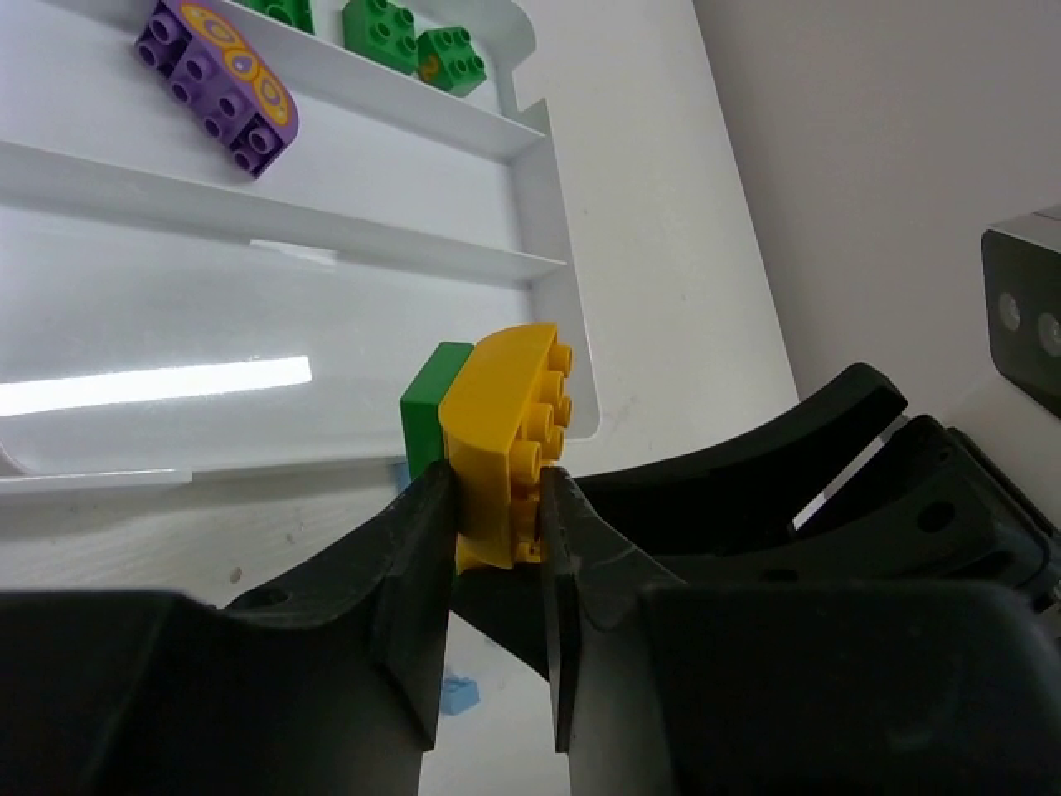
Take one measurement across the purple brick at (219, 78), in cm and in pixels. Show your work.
Physical size ≈ 3.4 cm
Edges: (188, 107), (251, 50)
Size in the image = √((251 − 188)² + (107 − 50)²) = 85 px
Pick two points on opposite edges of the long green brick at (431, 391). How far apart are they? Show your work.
Physical size ≈ 3.5 cm
Edges: (409, 472), (445, 342)
Size in the image = √((445 − 409)² + (472 − 342)²) = 135 px
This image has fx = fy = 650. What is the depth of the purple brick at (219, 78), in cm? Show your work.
Distance = focal length × physical size / size in the image = 650 × 3.4 / 85 = 26.0 cm
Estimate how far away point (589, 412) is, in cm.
36.2
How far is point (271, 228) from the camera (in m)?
0.27
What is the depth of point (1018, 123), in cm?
53.7
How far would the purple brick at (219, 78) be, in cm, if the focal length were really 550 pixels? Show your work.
Distance = focal length × physical size / size in the image = 550 × 3.4 / 85 = 22.0 cm
